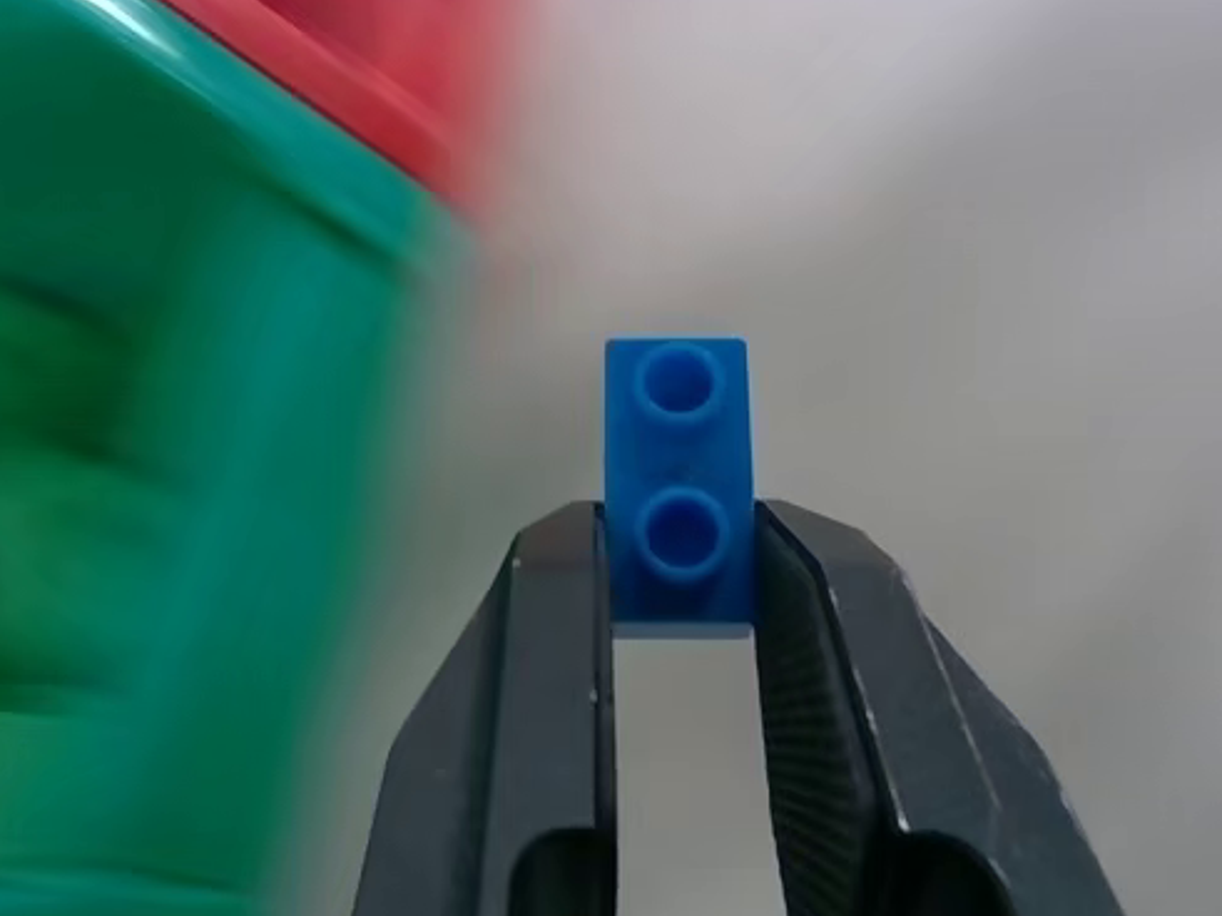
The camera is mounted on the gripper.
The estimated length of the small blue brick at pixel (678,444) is 2.9cm.
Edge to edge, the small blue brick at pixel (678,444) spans 1.4cm.
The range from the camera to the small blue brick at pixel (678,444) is 9.6cm.
